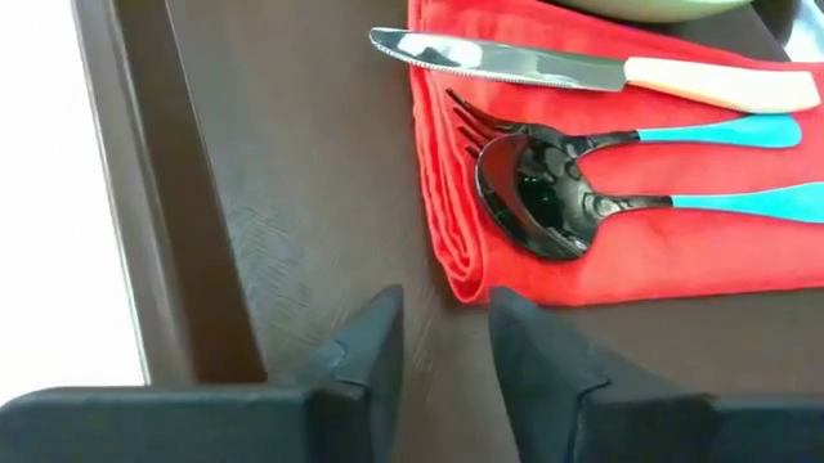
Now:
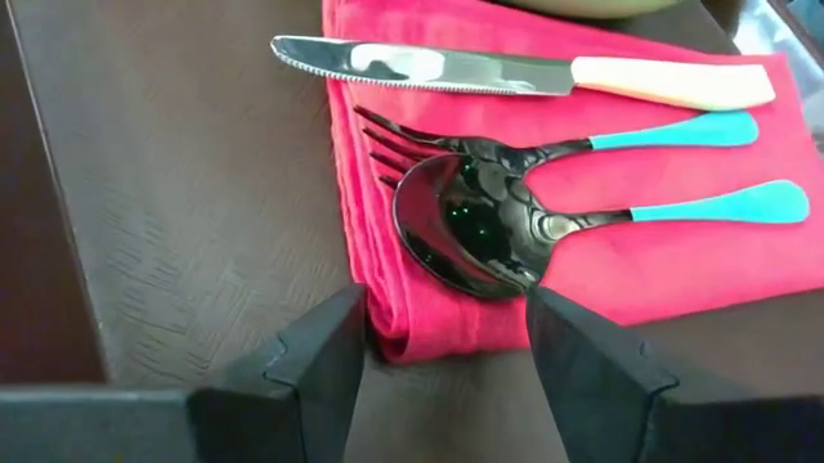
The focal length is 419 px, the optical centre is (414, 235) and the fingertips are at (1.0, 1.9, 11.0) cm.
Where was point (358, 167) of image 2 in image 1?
[438, 141]
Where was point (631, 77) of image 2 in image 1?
[679, 78]
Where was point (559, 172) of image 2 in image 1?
[607, 159]
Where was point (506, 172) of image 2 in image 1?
[564, 155]
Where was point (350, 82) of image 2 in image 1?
[433, 71]
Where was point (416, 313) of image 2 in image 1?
[488, 261]
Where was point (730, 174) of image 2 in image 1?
[769, 173]
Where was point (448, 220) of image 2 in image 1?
[518, 187]
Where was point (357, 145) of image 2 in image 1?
[437, 123]
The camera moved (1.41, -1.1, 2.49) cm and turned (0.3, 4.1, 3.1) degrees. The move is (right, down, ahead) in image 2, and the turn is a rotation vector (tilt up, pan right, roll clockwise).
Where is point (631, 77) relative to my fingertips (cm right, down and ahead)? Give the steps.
Match in image 1: (679, 78)
Lens distortion: small
With the camera's turn undone = (679, 78) rotated by (-0.3, -4.1, -3.1) degrees = (630, 74)
Parallax in y = 74 - 77 = -3 px, too small to triangulate
Depth ≈ 15.8 cm
Right of the camera = (x - centre x) * depth / focal length = (631 - 414) * 15.8 / 419 = 8.2 cm
Down from the camera = (y - centre y) * depth / focal length = (77 - 235) * 15.8 / 419 = -6.0 cm
From the fingertips = (right, down, depth) - fingertips = (8.2, -6.0, 15.8) - (1.0, 1.9, 11.0) = (7.2, -7.9, 4.8) cm
Between the fingers? no
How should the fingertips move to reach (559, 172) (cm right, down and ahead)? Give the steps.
Match in image 1: (607, 159)
Lens distortion: small
With the camera's turn undone = (607, 159) rotated by (-0.3, -4.1, -3.1) degrees = (567, 154)
Parallax in y = 154 - 172 = -18 px
Pixels from centre = 154 - 235 = -81 px
Depth = (focal length * move down - pixels from centre * move ahead) / parallax = (419 * (-1.1) - (-81) * 2.49) / (-18) = (-460.9 - (-201.69)) / (-18) = -259.21 / (-18) = 14.4 cm
Right of the camera = (x - centre x) * depth / focal length = (559 - 414) * 14.4 / 419 = 5.0 cm
Down from the camera = (y - centre y) * depth / focal length = (172 - 235) * 14.4 / 419 = -2.2 cm
From the fingertips = (right, down, depth) - fingertips = (5.0, -2.2, 14.4) - (1.0, 1.9, 11.0) = (4.0, -4.1, 3.4) cm
Between the fingers? no
